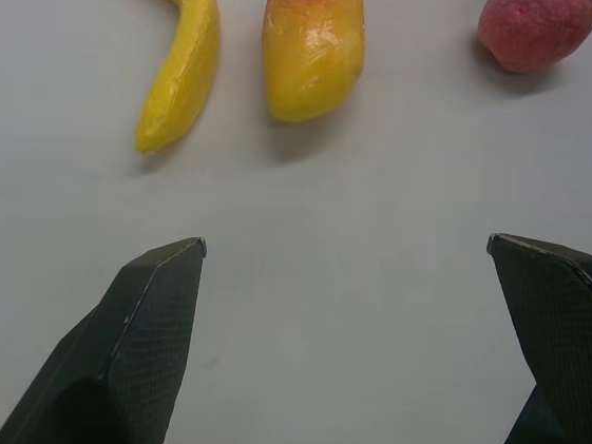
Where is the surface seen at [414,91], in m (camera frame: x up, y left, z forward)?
(0.074, -0.066, 0.231)

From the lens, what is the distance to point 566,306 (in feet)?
0.237

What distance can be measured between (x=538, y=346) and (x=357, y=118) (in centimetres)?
16.5

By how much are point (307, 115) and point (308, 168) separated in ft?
0.087

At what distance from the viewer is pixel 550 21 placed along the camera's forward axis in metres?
0.203

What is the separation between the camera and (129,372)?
0.201 ft

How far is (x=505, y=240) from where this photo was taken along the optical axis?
0.312 feet

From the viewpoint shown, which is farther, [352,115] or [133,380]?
[352,115]

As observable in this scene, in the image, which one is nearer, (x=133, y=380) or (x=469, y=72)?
(x=133, y=380)

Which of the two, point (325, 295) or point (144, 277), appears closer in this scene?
point (144, 277)

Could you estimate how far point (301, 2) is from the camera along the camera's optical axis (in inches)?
7.90

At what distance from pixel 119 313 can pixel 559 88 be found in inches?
10.10

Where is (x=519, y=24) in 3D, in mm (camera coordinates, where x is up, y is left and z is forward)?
(103, -116, 211)

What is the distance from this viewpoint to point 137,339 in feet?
0.209

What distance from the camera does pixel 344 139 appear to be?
0.716 ft

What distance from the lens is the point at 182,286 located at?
84mm
